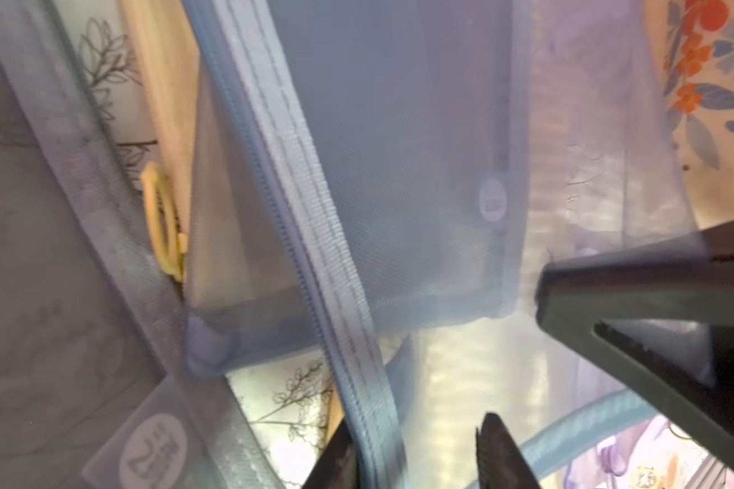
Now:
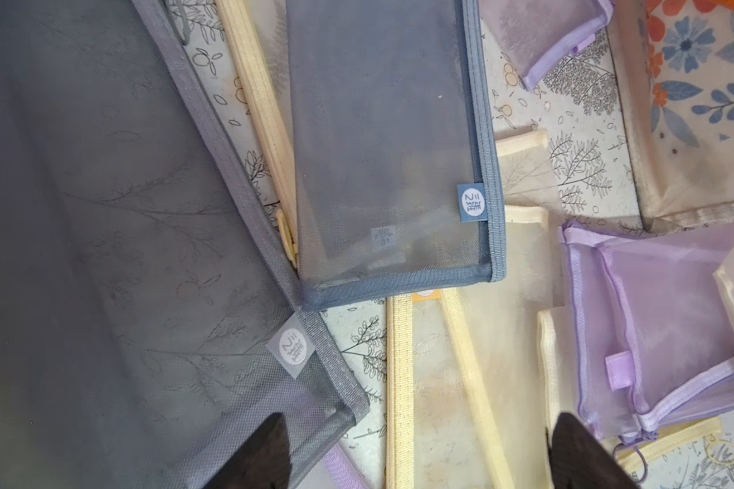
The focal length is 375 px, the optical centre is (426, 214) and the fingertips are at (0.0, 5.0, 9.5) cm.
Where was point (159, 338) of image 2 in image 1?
out of view
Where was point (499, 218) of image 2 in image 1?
[520, 223]
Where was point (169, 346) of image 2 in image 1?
out of view
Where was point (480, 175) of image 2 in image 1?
[505, 165]
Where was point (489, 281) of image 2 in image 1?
[493, 316]
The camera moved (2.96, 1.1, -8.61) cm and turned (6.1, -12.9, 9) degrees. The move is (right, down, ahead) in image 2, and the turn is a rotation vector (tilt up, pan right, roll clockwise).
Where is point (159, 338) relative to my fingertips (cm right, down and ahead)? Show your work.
Same point in image 1: out of view, so can't triangulate
Depth ≈ 16.4 cm
Right of the camera ≈ -11.7 cm
Down from the camera ≈ 5.1 cm
Offset = (right, down, depth) - fingertips = (-11.7, 5.1, 16.4) - (0.0, 5.0, 9.5) = (-11.7, 0.1, 6.9) cm
Would the fingertips close on that exact spot? no
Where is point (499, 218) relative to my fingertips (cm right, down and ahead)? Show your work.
Same point in image 1: (520, 223)
Lens distortion: small
With the camera's turn undone = (520, 223) rotated by (-6.1, 12.9, -9) degrees = (621, 242)
Parallax in x = 621 - 499 = 122 px
Pixels from centre = 621 - 426 = 195 px
Depth = (focal length * move right - pixels from centre * move ahead) / parallax = (375 * 2.96 - 195 * (-8.61)) / 122 = (1110 - (-1678.95)) / 122 = 2788.95 / 122 = 22.9 cm
Right of the camera = (x - centre x) * depth / focal length = (499 - 426) * 22.9 / 375 = 4.5 cm
Down from the camera = (y - centre y) * depth / focal length = (218 - 214) * 22.9 / 375 = 0.2 cm
Offset = (right, down, depth) - fingertips = (4.5, 0.2, 22.9) - (0.0, 5.0, 9.5) = (4.5, -4.8, 13.4) cm
Would the fingertips close on that exact spot? no
